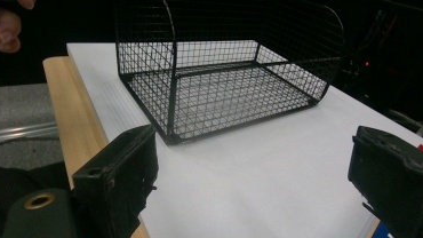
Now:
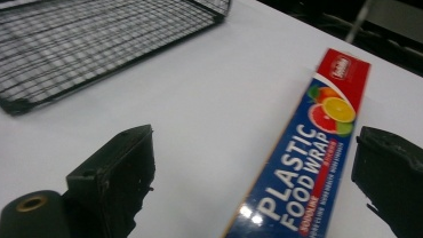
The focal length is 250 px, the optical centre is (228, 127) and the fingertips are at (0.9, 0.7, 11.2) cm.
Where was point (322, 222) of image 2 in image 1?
out of view
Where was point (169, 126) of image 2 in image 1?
[275, 176]
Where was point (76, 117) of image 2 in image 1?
[210, 156]
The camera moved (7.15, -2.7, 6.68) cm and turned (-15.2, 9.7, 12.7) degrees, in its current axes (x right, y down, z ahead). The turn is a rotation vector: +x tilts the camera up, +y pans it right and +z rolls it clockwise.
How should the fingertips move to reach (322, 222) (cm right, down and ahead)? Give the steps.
Match in image 1: out of view, so can't triangulate
Estimated depth ≈ 15.0 cm
Right of the camera = (x - centre x) × depth / focal length = (322 - 228) × 15.0 / 250 = 5.6 cm
Down from the camera = (y - centre y) × depth / focal length = (222 - 127) × 15.0 / 250 = 5.7 cm
Offset = (right, down, depth) - fingertips = (5.6, 5.7, 15.0) - (0.9, 0.7, 11.2) = (4.7, 5.0, 3.8) cm
Would the fingertips close on that exact spot? no
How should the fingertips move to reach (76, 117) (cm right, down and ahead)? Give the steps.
Match in image 1: (210, 156)
Lens distortion: small
Corrected for the turn = (210, 156) rotated by (15.2, -9.7, -12.7) degrees = (166, 98)
Parallax in x = 166 - 76 = 90 px
Pixels from centre = 166 - 228 = -62 px
Depth = (focal length × move right - pixels from centre × move ahead) / parallax = (250 × 7.15 - (-62) × 6.68) / 90 = (1787.5 - (-414.16)) / 90 = 2201.66 / 90 = 24.5 cm
Right of the camera ≈ -15.1 cm
Down from the camera ≈ -1.0 cm
Offset = (right, down, depth) - fingertips = (-15.1, -1.0, 24.5) - (0.9, 0.7, 11.2) = (-16.0, -1.7, 13.3) cm
Would the fingertips close on that exact spot? no
